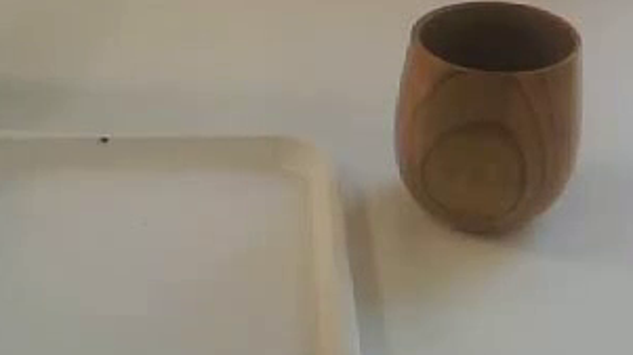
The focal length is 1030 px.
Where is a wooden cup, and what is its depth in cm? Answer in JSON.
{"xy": [495, 116], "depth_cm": 41.2}
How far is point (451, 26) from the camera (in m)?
0.454
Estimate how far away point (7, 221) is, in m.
0.453
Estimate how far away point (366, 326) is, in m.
0.400
